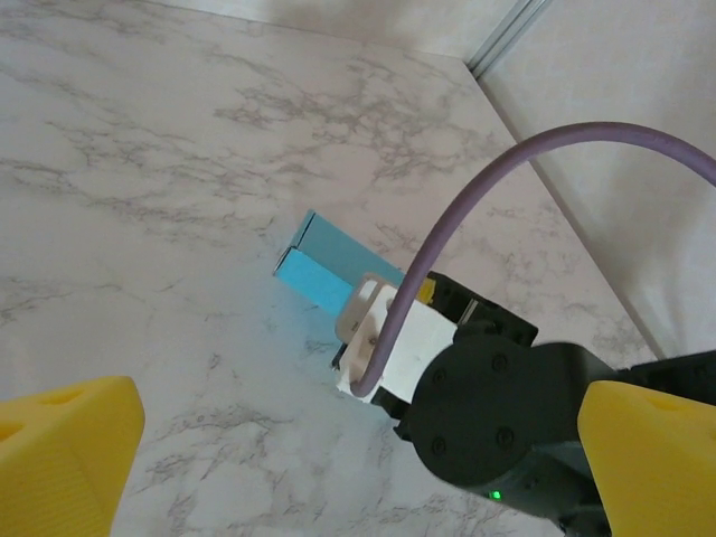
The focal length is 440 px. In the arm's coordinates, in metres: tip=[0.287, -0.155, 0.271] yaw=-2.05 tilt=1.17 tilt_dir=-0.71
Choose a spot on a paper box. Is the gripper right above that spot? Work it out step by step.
Paper box: pixel (337, 270)
Spot straight below the gripper: (167, 504)
Offset right in the picture ≈ 0.098 m
Offset up in the picture ≈ 0.197 m
Picture right, in the arm's axes = (cos(yaw), sin(yaw)) = (cos(-2.05), sin(-2.05)) = (-0.461, -0.887)
Picture up, in the arm's axes = (-sin(yaw), cos(yaw)) = (0.887, -0.461)
Move = offset right × picture right + offset up × picture up = 0.098 × (-0.461, -0.887) + 0.197 × (0.887, -0.461) = (0.130, -0.178) m
New position = tip + move = (0.287, -0.155) + (0.130, -0.178) = (0.417, -0.333) m
Distance to move = √(0.130² + (-0.178)²) = 0.220 m
Lined up (within 0.02 m)? 0.220 ≥ 0.02, so no
